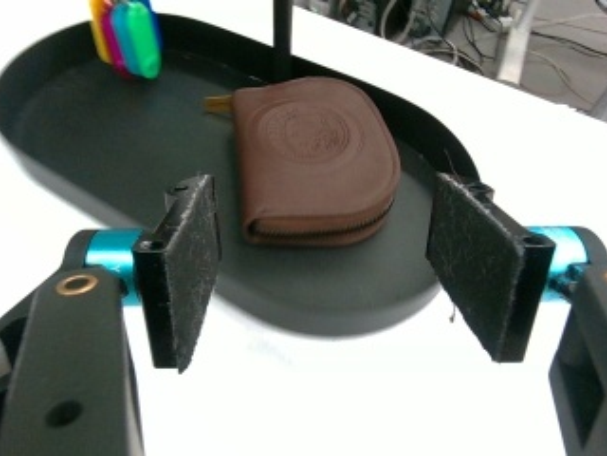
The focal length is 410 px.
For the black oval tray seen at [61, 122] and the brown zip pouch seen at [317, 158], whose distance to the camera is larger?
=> The black oval tray.
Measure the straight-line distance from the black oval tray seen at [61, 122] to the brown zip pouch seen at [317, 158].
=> About 6.9 in.
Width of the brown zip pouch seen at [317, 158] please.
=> About 3.3 in.
